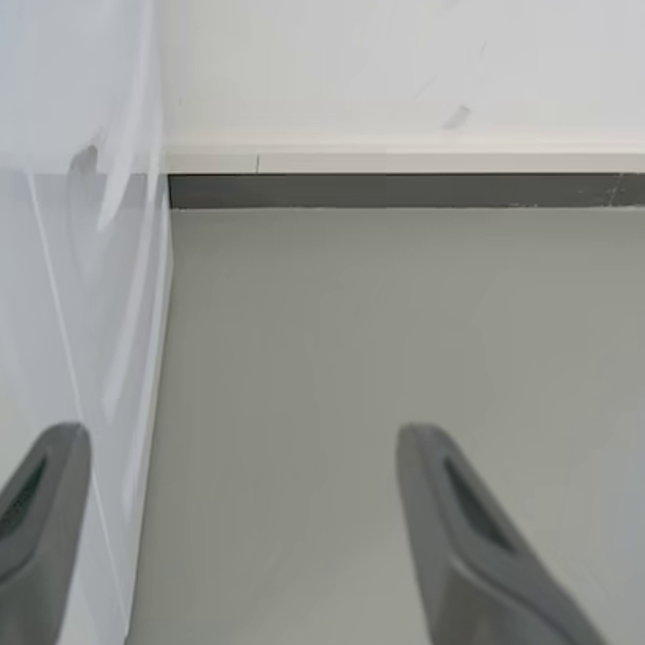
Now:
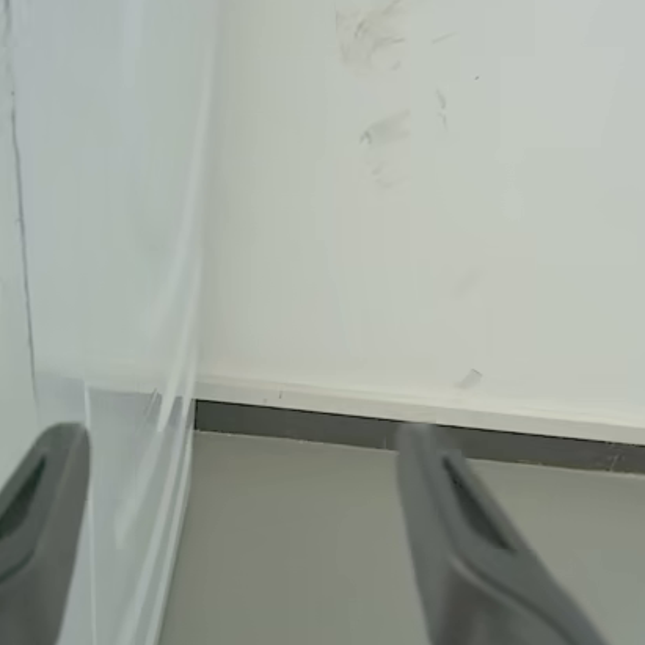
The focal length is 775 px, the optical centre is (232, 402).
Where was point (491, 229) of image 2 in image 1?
out of view
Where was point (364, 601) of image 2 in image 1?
[357, 359]
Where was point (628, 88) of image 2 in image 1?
out of view
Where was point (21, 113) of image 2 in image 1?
out of view
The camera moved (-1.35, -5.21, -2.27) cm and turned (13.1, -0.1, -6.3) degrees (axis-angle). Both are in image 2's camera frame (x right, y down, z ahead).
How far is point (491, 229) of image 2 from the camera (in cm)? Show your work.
Same point in image 1: out of view, so can't triangulate
Depth by eye ≈ 80.9 cm
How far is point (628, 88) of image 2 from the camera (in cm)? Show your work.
Same point in image 1: out of view, so can't triangulate
Depth by eye ≈ 72.8 cm
